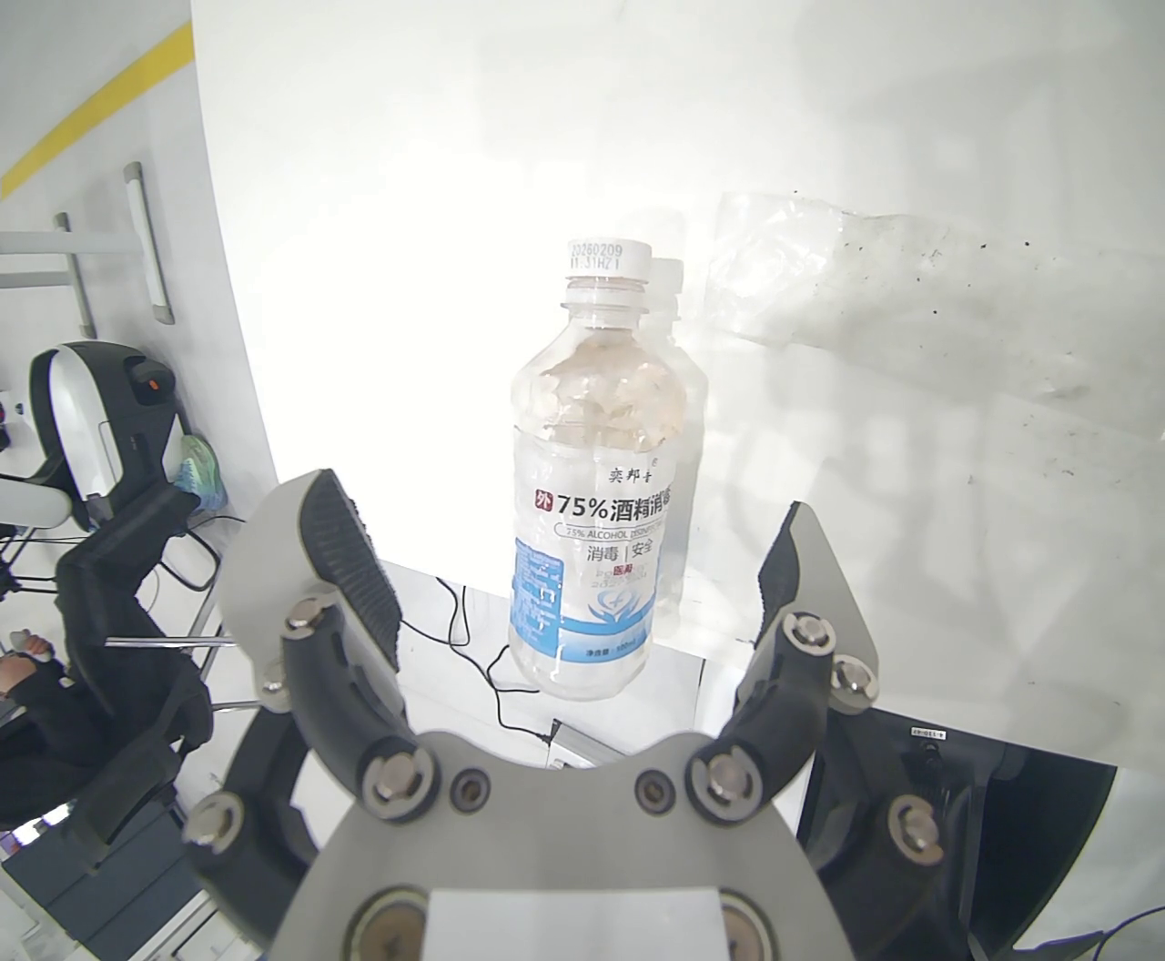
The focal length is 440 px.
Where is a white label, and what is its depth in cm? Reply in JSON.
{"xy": [588, 511], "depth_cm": 15.3}
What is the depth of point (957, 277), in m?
0.133
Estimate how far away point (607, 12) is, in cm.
14.8
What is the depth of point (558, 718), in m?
1.186
